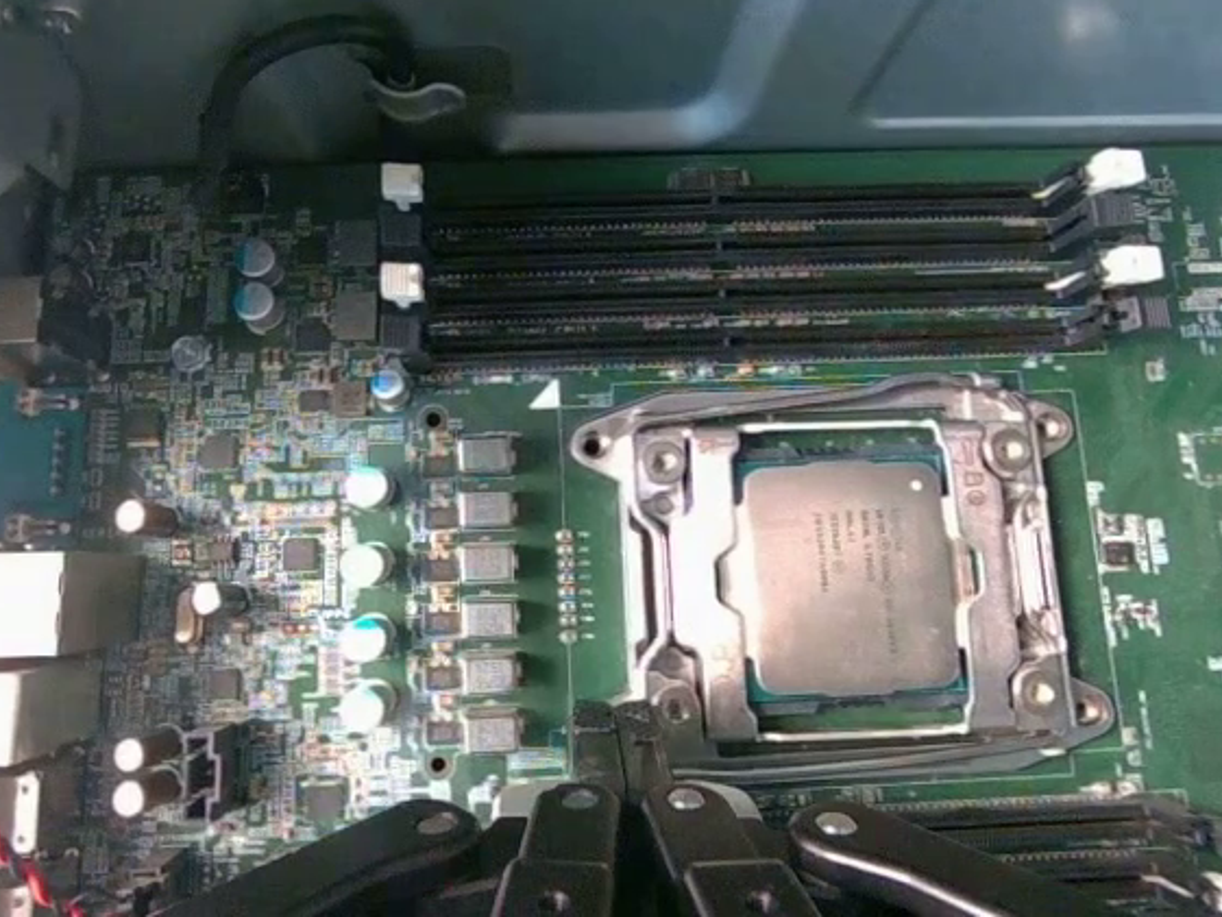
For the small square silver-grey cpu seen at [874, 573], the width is 1.7 inches.
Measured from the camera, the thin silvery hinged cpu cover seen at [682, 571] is 6.5 inches away.
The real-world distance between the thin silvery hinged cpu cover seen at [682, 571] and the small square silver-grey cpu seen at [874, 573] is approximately 1.4 inches.
